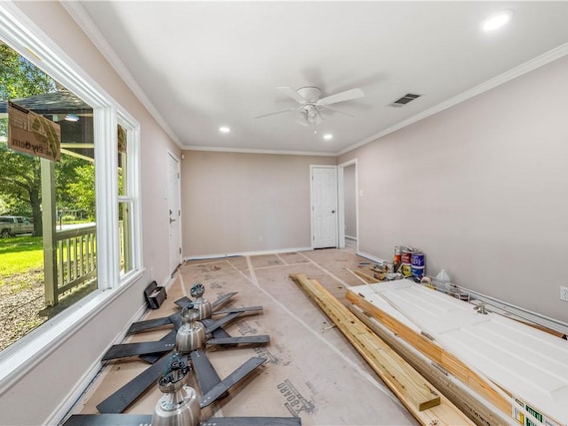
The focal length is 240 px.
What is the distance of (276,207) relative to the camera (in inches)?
228

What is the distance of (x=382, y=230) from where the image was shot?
4.49 metres

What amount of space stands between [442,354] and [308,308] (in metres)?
1.39

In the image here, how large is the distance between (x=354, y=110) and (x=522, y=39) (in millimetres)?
1755

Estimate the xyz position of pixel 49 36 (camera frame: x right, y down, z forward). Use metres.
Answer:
(-1.32, -1.00, 1.41)

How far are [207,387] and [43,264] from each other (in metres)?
1.29

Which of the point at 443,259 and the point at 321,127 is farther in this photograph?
the point at 321,127

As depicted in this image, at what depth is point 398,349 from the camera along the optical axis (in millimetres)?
1807

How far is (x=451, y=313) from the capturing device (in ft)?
6.56

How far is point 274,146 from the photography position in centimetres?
530

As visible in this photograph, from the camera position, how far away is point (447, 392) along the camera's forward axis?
1.39 m

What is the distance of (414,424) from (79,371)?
2.05 m

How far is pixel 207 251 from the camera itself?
5395 millimetres

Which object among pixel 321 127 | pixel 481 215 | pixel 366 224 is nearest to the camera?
pixel 481 215

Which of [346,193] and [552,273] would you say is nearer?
[552,273]

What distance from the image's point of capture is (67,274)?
1.79m

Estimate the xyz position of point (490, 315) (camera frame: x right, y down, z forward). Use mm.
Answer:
(1766, 875, 1920)

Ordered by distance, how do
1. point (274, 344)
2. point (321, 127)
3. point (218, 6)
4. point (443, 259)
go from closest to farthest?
point (218, 6) < point (274, 344) < point (443, 259) < point (321, 127)

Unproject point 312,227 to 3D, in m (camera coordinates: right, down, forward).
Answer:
(0.77, 0.38, 6.01)

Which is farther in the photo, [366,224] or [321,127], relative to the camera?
[366,224]

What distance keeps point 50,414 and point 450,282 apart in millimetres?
3932

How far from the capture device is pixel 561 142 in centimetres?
202

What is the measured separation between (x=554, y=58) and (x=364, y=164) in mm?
3055
